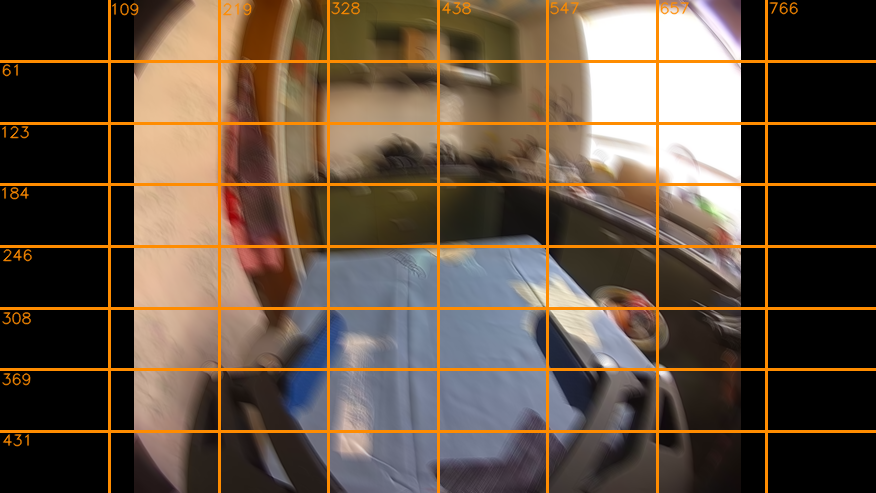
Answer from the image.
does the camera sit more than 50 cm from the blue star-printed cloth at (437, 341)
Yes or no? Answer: No
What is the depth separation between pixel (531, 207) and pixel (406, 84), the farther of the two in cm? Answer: About 38.5 cm
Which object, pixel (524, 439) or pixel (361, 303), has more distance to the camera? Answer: Pixel (361, 303)
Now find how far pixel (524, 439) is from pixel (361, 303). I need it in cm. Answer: About 36.4 cm
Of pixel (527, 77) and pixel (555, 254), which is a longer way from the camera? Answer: Pixel (527, 77)
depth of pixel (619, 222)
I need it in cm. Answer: About 74.4 cm
